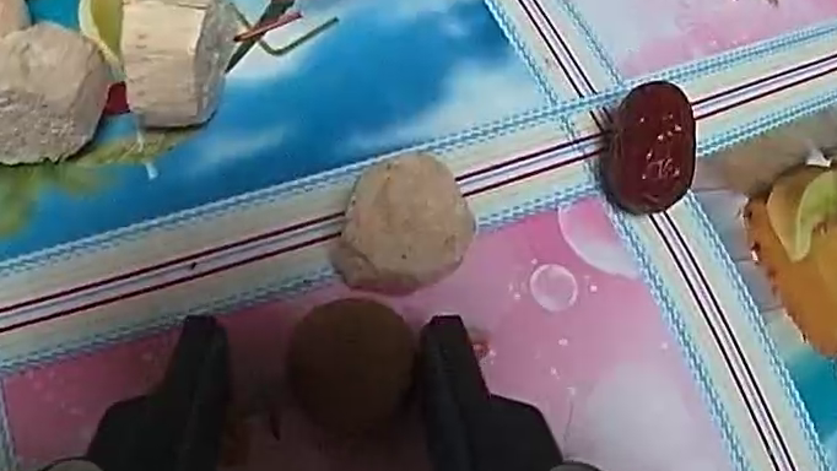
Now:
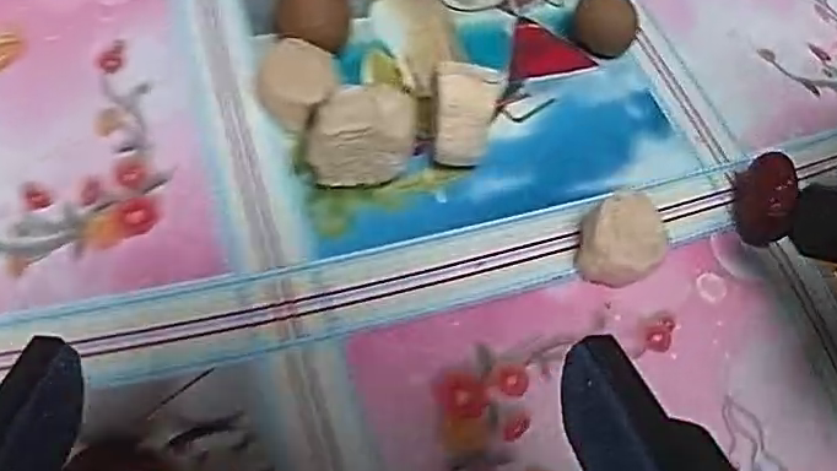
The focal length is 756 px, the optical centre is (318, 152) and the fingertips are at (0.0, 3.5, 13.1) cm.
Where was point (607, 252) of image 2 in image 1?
[368, 249]
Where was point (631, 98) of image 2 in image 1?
[454, 11]
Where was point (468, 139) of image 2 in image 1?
[171, 90]
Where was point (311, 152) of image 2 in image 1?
out of view
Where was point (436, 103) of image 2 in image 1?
[123, 45]
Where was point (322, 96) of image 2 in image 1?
out of view
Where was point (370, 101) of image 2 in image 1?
[21, 52]
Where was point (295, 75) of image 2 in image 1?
out of view
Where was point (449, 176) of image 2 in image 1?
[166, 140]
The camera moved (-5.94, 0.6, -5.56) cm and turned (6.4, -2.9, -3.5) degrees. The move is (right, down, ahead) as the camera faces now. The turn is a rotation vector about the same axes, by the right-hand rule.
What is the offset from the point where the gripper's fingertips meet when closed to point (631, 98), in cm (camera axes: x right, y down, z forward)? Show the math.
In image 1: (454, 11)
Lens distortion: too large to triangulate
Depth ≈ 23.0 cm
Right of the camera ≈ 10.1 cm
Down from the camera ≈ -1.7 cm
Offset = (right, down, depth) - fingertips = (10.1, -1.7, 23.0) - (0.0, 3.5, 13.1) = (10.1, -5.2, 9.9) cm
If I closed now, would that point be between the fingertips? no
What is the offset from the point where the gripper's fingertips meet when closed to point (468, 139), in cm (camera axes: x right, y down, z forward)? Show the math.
In image 1: (171, 90)
Lens distortion: small
With the camera's turn undone = (171, 90) rotated by (-6.4, 2.9, 3.5) degrees = (212, 167)
Parallax in x = 212 - 468 = -256 px
Pixels from centre = 212 - 318 = -106 px
Depth = (focal length × move right - pixels from centre × move ahead) / parallax = (756 × (-5.94) - (-106) × (-5.56)) / (-256) = (-4490.64 - 589.36) / (-256) = -5080 / (-256) = 19.8 cm
Right of the camera = (x - centre x) × depth / focal length = (468 - 318) × 19.8 / 756 = 3.9 cm
Down from the camera = (y - centre y) × depth / focal length = (139 - 152) × 19.8 / 756 = -0.3 cm
Offset = (right, down, depth) - fingertips = (3.9, -0.3, 19.8) - (0.0, 3.5, 13.1) = (3.9, -3.8, 6.7) cm
If I closed now, would that point be between the fingertips? no
